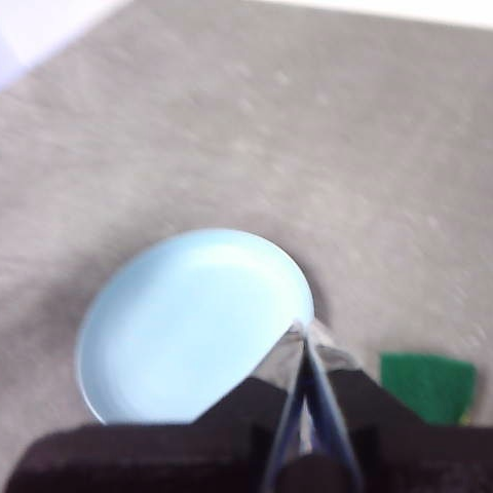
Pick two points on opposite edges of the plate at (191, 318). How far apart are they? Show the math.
Physical span ≈ 19.9 cm
Edge pixels: (86, 402), (276, 247)
Span in the image = √((276 − 86)² + (402 − 247)²) = 245 px
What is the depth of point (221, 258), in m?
0.452
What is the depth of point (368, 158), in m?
0.525
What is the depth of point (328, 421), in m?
0.090
